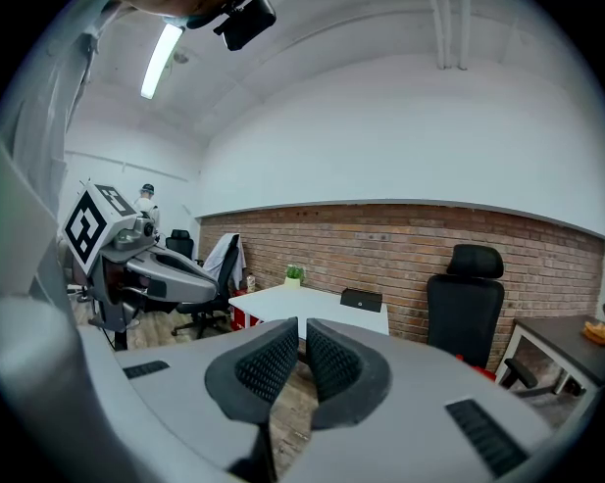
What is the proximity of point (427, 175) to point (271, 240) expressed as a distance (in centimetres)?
141.7

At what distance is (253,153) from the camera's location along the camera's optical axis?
160.3 cm

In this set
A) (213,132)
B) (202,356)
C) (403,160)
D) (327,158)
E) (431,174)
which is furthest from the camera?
(213,132)

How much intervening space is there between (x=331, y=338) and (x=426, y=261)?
3.542 feet

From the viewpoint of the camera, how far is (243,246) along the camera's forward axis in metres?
1.756

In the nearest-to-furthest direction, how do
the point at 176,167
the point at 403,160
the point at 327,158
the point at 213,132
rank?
the point at 403,160, the point at 327,158, the point at 176,167, the point at 213,132

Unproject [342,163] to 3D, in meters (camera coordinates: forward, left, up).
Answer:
(1.016, -0.302, 0.591)

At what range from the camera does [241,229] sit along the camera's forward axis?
5.907ft

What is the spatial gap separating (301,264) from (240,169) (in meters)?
1.432

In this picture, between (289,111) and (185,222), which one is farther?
(185,222)

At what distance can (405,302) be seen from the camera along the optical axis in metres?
0.838

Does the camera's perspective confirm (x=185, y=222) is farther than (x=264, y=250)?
Yes

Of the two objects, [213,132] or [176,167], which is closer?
[176,167]

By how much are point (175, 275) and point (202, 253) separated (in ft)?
9.495

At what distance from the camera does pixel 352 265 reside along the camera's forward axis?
41.81 inches

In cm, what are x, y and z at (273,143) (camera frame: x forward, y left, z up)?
(143.5, 32.1, 107.9)

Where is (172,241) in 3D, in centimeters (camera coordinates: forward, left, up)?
(211.1, 230.9, 0.7)

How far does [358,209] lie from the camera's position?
1073 millimetres

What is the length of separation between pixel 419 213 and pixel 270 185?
4.218 ft

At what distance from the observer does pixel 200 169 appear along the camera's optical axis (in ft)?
8.407

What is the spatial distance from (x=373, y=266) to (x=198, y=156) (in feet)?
12.072

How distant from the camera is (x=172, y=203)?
216.7cm

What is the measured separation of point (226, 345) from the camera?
5.9 cm
